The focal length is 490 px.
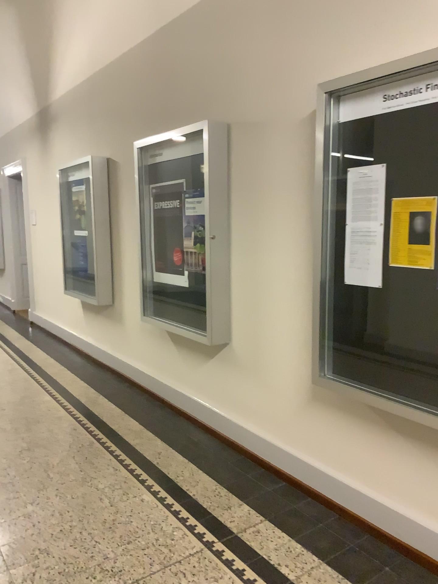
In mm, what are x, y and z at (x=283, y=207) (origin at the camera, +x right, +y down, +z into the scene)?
(376, -453, 2826)

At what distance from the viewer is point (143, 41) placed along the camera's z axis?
4.11m

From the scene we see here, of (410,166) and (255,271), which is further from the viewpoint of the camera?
(255,271)

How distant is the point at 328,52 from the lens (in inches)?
96.2

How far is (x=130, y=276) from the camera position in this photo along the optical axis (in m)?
4.59

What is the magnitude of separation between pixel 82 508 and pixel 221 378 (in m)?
1.26

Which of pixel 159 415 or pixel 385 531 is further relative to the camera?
pixel 159 415

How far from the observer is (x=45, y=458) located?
10.6 feet

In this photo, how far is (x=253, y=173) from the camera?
303cm

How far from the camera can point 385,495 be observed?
2.37 m

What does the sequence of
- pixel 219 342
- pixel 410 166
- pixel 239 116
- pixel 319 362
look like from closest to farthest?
pixel 410 166, pixel 319 362, pixel 239 116, pixel 219 342

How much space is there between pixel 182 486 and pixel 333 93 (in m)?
2.29

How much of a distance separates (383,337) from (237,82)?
184cm

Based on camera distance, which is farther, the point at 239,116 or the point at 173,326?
the point at 173,326

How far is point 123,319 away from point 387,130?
3.28 m

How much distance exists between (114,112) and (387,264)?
3.36m

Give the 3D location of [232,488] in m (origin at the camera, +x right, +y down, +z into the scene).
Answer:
(0.09, 1.18, 2.83)

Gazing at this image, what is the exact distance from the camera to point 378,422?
2.38 metres

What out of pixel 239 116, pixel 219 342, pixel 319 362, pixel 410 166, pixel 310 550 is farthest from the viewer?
pixel 219 342

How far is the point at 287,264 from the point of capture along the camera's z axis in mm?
2832

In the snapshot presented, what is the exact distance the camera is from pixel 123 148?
445 centimetres

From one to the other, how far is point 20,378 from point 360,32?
426 centimetres

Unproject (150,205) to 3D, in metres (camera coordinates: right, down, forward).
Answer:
(-0.56, -0.67, 4.07)
